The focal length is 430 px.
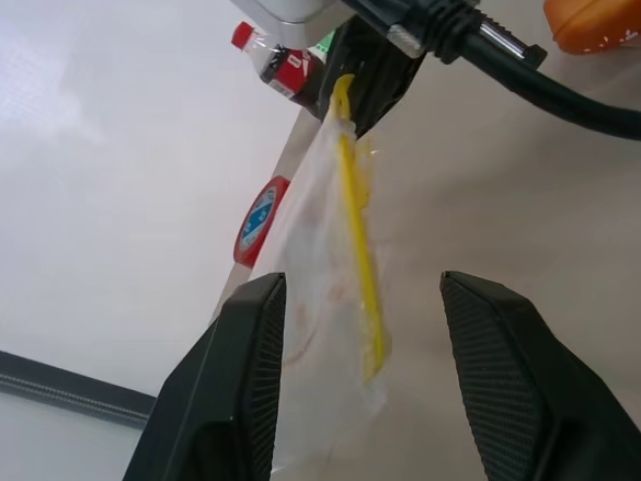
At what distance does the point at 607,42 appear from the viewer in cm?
20.4

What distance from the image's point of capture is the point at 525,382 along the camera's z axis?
0.063 metres

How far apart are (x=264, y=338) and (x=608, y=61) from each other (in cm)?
24.5

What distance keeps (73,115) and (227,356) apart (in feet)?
2.534

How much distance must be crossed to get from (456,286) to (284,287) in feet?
0.125

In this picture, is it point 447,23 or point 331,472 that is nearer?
point 447,23

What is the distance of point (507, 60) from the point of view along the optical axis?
0.318 ft

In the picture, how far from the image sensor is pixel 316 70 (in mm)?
508

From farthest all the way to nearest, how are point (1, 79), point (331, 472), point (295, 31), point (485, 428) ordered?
point (1, 79), point (331, 472), point (295, 31), point (485, 428)

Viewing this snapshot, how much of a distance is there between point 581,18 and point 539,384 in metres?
0.209

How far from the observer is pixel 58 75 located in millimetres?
684

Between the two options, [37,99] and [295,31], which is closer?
[295,31]

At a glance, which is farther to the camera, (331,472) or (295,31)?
(331,472)

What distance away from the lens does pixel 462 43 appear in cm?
9.8

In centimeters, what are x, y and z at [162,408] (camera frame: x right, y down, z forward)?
(-2.3, 2.4, 6.2)

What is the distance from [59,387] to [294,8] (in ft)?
2.660

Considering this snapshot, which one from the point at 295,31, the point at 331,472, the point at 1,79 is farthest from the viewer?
the point at 1,79

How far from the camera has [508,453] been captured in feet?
0.223

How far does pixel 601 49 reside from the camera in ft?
0.687

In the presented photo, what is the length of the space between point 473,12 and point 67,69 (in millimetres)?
767

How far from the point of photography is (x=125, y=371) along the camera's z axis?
772 millimetres

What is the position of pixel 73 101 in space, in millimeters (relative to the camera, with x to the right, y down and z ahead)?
(-399, -226, 696)

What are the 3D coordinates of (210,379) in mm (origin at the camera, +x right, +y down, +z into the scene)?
(-16, 21, 64)
